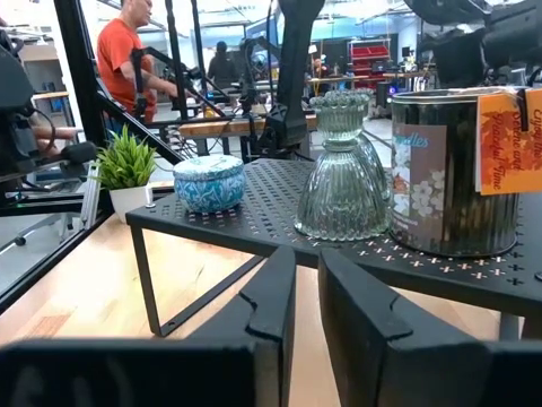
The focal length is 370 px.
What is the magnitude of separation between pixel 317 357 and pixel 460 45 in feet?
1.337

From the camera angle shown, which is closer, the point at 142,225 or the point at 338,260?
the point at 338,260

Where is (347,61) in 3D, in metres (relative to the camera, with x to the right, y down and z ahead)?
(0.738, -1.367, 3.518)

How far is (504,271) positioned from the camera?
0.196 meters

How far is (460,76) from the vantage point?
464mm

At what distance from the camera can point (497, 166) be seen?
0.181 meters

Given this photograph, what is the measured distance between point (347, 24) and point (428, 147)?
367.8 cm

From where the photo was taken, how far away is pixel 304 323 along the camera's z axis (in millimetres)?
389

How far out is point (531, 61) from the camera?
413 millimetres

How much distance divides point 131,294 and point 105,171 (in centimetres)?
28.6

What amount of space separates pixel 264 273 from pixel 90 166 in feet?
2.270

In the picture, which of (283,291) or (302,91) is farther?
(302,91)

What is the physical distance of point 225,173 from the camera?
29.9cm

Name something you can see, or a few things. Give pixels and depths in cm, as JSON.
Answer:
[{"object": "table", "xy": [186, 271], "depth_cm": 49.6}]

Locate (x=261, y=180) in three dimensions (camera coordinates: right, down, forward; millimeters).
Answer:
(-10, -24, 381)

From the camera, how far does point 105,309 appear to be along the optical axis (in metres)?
0.427

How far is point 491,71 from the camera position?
44.9 centimetres

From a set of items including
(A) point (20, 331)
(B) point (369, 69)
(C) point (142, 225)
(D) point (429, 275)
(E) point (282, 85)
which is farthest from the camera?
(B) point (369, 69)
